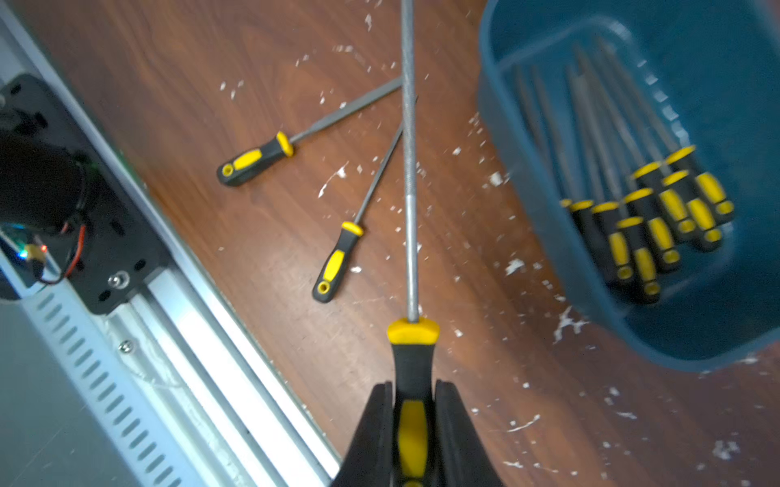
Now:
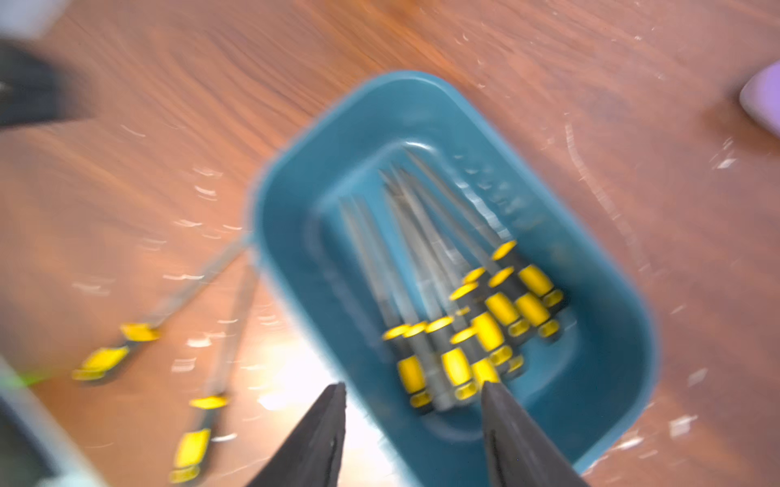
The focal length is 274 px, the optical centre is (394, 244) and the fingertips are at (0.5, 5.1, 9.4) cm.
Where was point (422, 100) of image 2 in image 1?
out of view
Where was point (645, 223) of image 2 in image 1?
out of view
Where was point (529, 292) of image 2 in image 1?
[700, 197]
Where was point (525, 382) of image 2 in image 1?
[677, 278]
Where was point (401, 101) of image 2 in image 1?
out of view
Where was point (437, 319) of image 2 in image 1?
[605, 202]
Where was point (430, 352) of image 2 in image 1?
[597, 230]
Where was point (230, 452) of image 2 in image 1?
[362, 281]
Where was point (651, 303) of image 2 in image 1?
out of view
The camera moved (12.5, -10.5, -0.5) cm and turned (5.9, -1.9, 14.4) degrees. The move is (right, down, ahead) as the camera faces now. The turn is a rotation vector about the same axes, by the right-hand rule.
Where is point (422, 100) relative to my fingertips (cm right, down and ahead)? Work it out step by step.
In image 1: out of view, so can't triangulate
Depth by eye ≈ 20.4 cm
Right of the camera ≈ 2.1 cm
Down from the camera ≈ -10.0 cm
Offset = (right, down, depth) - fingertips = (2.1, -10.0, 20.4) - (0.5, 5.1, 9.4) = (1.6, -15.1, 11.0) cm
Would closing now pinch that exact spot? no
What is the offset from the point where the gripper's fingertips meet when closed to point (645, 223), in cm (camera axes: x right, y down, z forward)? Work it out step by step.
In image 1: out of view, so can't triangulate
Depth by eye ≈ 22.4 cm
Right of the camera = (x - centre x) · depth / focal length = (645 - 394) · 22.4 / 274 = 20.5 cm
Down from the camera = (y - centre y) · depth / focal length = (223 - 244) · 22.4 / 274 = -1.7 cm
Offset = (right, down, depth) - fingertips = (20.5, -1.7, 22.4) - (0.5, 5.1, 9.4) = (20.0, -6.8, 13.0) cm
Would closing now pinch that exact spot? no
